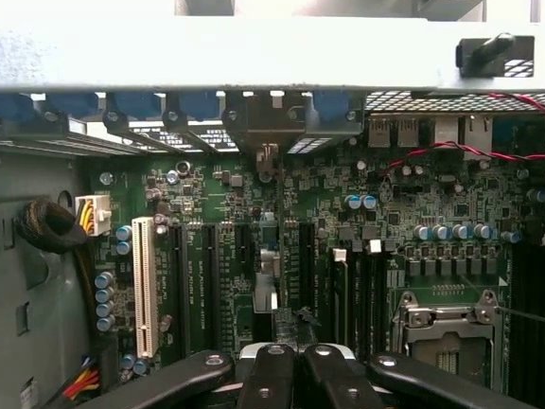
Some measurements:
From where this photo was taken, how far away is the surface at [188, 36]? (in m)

0.085 metres

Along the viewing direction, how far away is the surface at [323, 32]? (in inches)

3.4 inches

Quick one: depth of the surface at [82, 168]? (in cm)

23.2 centimetres

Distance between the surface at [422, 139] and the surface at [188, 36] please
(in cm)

18.4 centimetres

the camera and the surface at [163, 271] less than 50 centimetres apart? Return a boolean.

true

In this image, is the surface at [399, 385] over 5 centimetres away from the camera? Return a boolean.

true

